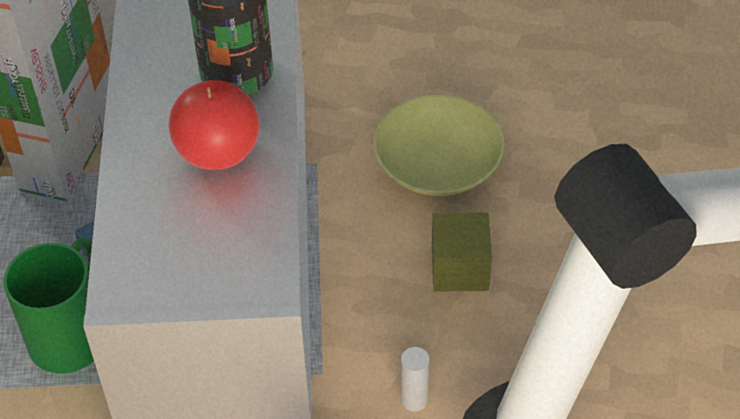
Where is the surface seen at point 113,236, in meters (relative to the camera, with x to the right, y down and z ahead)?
(-0.222, 0.024, 1.221)

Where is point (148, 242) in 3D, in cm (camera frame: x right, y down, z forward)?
(-19.1, 2.8, 121.7)

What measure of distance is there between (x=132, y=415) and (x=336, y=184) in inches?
15.09

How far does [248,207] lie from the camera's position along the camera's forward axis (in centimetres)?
123.9

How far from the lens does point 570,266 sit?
105.1 centimetres

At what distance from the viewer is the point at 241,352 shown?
120.3 centimetres

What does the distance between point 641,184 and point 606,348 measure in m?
0.44

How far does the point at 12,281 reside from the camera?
135.0 centimetres

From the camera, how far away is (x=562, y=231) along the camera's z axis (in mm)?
1495

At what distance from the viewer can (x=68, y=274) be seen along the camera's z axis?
1.39m

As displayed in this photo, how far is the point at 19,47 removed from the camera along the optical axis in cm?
134.7

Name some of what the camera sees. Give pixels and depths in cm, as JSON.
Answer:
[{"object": "bowl", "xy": [438, 145], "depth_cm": 156.8}, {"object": "cylinder", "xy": [414, 379], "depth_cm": 131.5}]

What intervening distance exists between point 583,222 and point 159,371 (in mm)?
418

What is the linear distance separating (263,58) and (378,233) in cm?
27.9

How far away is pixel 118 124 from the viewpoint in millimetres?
1303

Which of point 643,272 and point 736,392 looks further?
point 736,392

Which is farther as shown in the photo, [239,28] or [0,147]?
[0,147]

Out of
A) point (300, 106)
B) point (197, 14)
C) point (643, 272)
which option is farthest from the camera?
point (300, 106)
